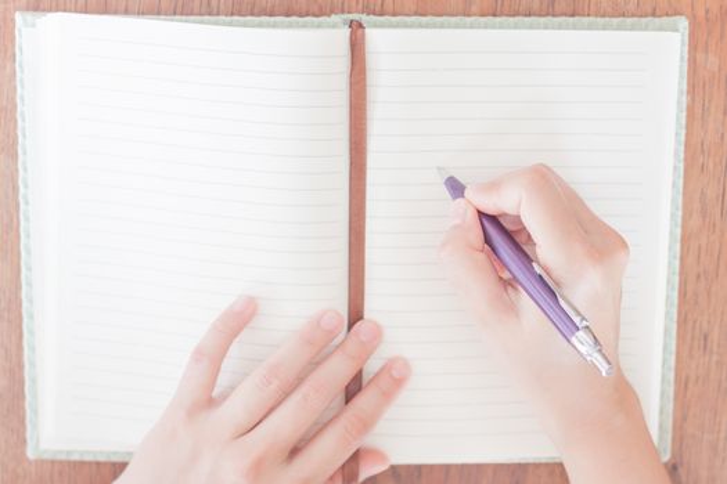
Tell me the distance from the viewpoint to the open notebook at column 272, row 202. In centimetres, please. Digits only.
62.2
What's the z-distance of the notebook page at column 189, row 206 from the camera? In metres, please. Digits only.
0.628
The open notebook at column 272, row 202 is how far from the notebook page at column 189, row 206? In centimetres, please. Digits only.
4.1
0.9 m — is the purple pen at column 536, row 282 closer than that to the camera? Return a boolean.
True
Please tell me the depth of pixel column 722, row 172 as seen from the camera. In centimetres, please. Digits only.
64.4
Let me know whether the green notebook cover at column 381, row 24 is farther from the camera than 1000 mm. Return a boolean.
False
